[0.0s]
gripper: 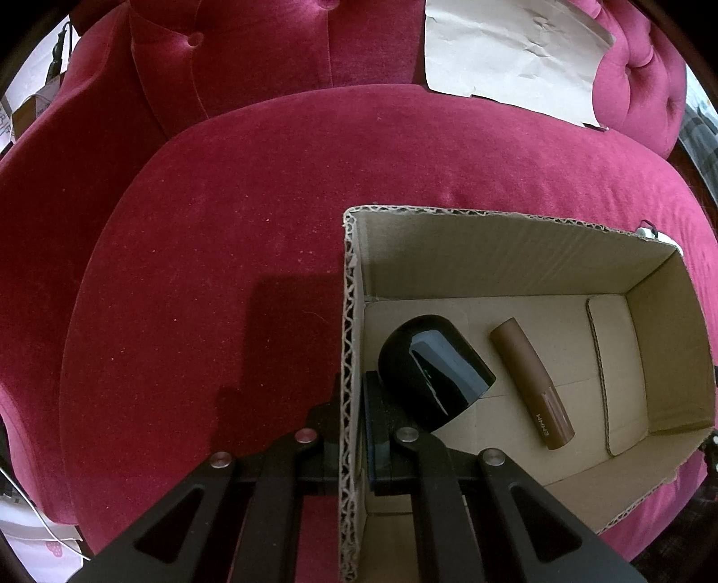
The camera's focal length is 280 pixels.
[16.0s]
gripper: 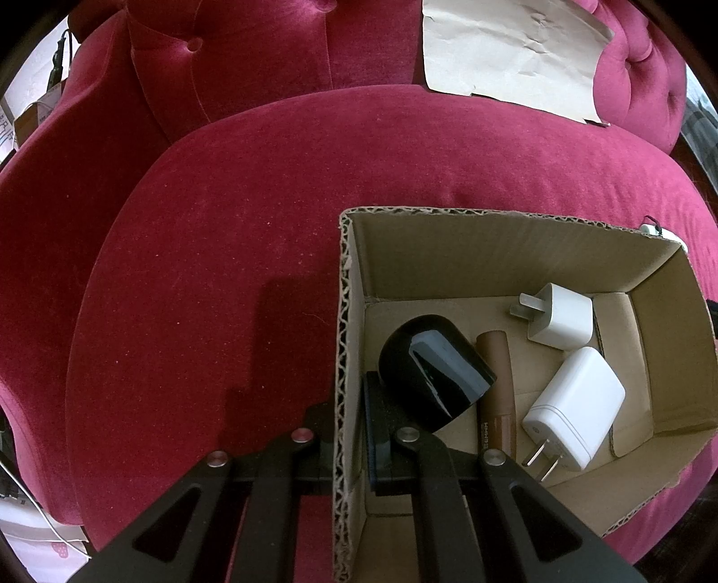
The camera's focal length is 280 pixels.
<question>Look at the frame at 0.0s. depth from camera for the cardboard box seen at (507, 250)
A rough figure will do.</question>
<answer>around 102 millimetres</answer>
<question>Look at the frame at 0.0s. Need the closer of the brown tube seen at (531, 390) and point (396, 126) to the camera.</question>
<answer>the brown tube seen at (531, 390)</answer>
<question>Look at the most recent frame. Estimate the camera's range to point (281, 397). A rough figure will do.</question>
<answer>around 130 millimetres</answer>
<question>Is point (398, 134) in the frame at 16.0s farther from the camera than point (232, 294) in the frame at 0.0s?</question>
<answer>yes</answer>
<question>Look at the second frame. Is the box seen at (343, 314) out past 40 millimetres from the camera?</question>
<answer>yes</answer>
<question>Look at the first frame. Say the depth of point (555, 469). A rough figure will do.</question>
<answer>around 101 millimetres</answer>
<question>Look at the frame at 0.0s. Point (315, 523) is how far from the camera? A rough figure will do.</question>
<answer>around 104 millimetres</answer>
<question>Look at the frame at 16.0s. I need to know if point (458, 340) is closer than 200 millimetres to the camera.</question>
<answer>yes</answer>
